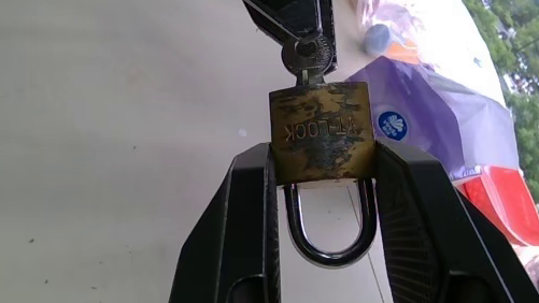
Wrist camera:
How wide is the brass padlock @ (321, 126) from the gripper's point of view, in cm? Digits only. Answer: 2.3
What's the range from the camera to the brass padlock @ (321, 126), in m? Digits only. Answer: 0.097
